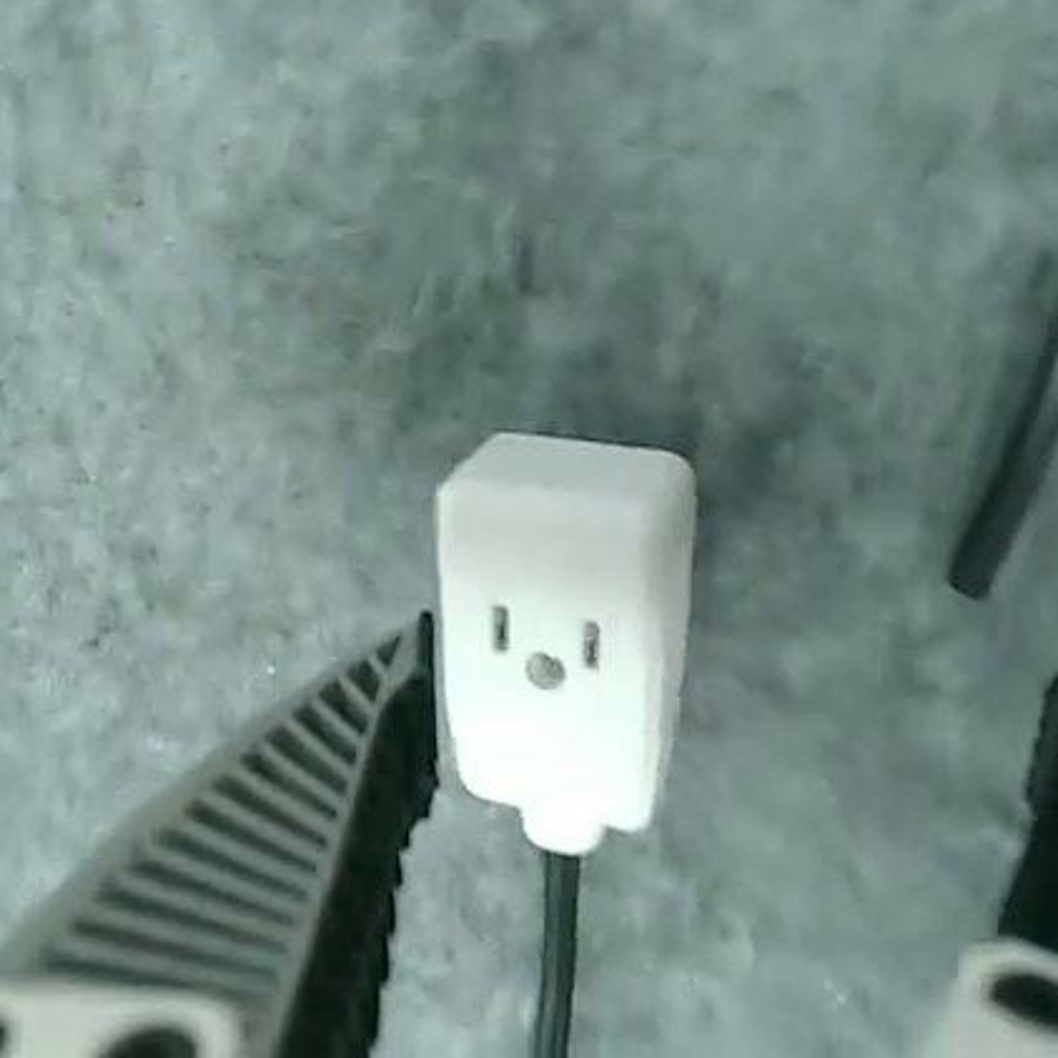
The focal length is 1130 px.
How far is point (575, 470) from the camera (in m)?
0.144
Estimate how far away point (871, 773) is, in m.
0.158
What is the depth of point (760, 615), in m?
0.159
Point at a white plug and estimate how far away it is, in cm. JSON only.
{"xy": [565, 532], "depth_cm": 14.1}
